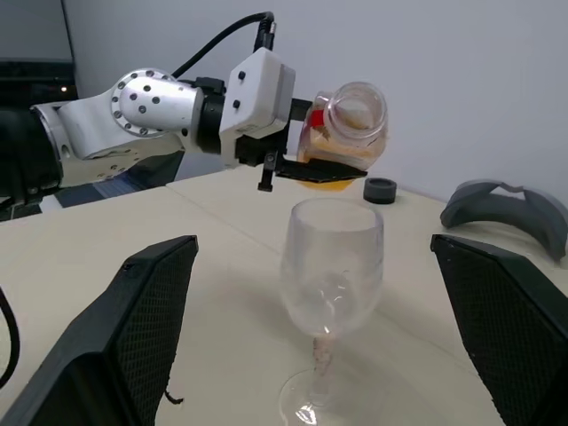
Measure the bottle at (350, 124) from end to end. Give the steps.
Real size ≈ 5.5 cm
Opposite edges: (306, 118), (387, 129)
Size in the image = √((387 - 306)² + (129 - 118)²) = 82 px
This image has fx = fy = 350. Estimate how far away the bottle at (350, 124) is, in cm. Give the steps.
Distance = focal length · real size / size in the image = 350 · 5.5 / 82 = 23.5 cm
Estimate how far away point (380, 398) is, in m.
0.286
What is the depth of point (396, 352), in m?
0.330
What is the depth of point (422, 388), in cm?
29.6
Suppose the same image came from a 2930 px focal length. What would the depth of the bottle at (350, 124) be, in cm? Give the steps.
Distance = focal length · real size / size in the image = 2930 · 5.5 / 82 = 196.5 cm
